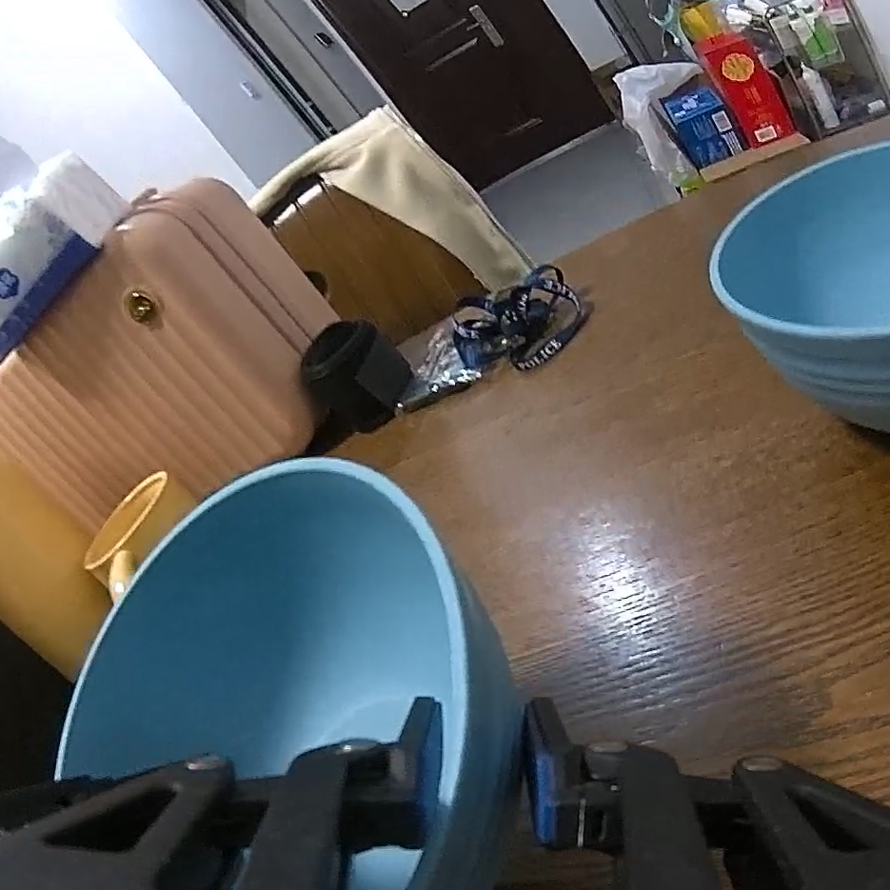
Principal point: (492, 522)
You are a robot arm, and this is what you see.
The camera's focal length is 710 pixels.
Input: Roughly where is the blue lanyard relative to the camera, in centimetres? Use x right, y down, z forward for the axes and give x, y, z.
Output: (1.9, -14.8, 45.2)
